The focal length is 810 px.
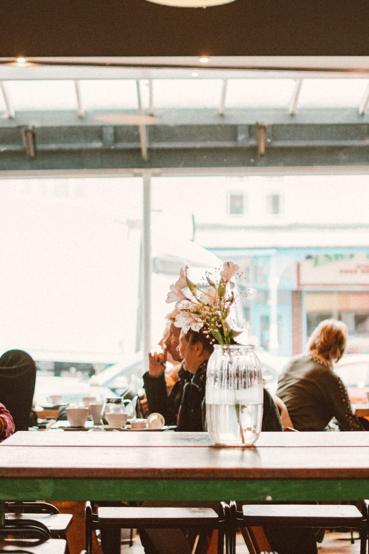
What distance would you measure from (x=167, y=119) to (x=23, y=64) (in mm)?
1423

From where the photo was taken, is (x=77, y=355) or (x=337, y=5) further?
(x=77, y=355)

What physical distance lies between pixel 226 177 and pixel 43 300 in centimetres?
164

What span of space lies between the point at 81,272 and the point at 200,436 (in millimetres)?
3701

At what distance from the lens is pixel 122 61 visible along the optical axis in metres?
4.64

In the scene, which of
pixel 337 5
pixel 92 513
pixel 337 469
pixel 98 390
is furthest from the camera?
pixel 98 390

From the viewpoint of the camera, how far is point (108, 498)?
1.99 m

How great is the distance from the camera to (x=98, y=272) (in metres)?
6.17

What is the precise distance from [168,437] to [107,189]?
378 centimetres

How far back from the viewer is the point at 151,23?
4.53 meters

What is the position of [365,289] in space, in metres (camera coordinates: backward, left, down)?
(-5.99, -1.35, 0.09)

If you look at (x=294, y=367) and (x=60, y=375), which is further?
(x=60, y=375)

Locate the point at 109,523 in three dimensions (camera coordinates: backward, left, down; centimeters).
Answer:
(-258, 24, 78)

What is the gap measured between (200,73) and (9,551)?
3.35m

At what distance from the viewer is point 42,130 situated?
593 centimetres

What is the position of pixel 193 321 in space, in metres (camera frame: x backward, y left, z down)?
(-2.47, -0.03, 0.14)

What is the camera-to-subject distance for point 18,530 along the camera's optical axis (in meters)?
2.27

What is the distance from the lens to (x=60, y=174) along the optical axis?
6.03 m

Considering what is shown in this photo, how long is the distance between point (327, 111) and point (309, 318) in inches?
59.4

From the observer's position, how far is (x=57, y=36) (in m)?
4.55

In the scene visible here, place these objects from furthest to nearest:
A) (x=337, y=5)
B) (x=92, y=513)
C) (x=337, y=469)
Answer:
(x=337, y=5) > (x=92, y=513) > (x=337, y=469)

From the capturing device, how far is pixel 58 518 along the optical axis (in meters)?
2.64
